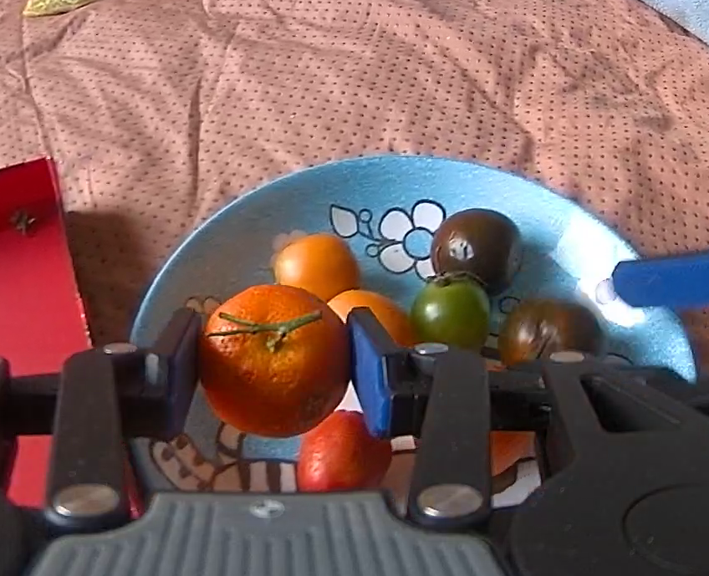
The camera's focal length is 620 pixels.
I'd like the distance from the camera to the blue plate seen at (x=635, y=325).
I'd estimate 233 mm.
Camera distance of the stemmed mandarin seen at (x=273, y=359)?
That's 137 mm.
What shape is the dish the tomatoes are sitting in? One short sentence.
It's round with a curved rim.
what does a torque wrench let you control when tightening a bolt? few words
how much torque is applied
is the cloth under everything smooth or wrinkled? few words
wrinkled
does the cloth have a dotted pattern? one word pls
Yes
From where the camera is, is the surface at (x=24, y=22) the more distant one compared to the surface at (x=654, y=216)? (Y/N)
Y
